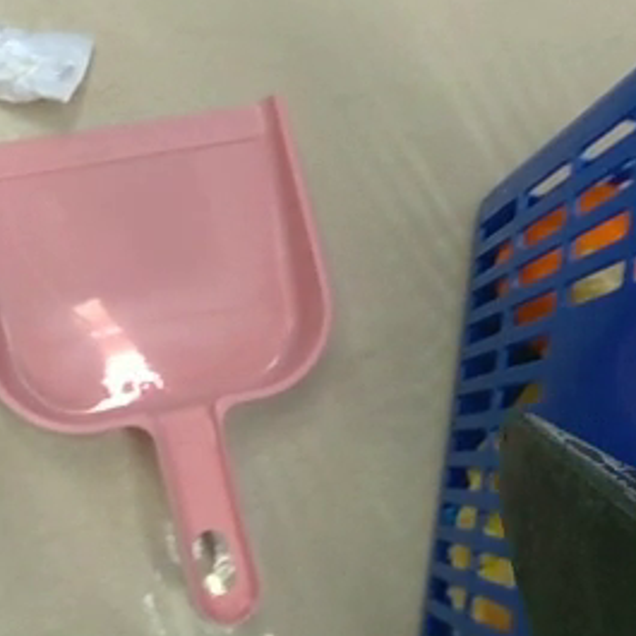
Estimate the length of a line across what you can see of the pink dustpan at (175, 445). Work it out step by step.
True size ≈ 19.9 cm
Endpoints: (115, 128), (209, 618)
Apparent size = sqrt((209 - 115)^2 + (618 - 128)^2) = 499 px
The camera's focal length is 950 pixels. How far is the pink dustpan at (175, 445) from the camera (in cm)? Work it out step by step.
Distance = focal length * true size / apparent size = 950 * 19.9 / 499 = 37.9 cm
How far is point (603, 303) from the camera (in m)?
0.29
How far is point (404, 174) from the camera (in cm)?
41.9
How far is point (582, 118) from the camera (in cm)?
32.7
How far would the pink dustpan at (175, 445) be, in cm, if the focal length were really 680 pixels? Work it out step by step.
Distance = focal length * true size / apparent size = 680 * 19.9 / 499 = 27.1 cm
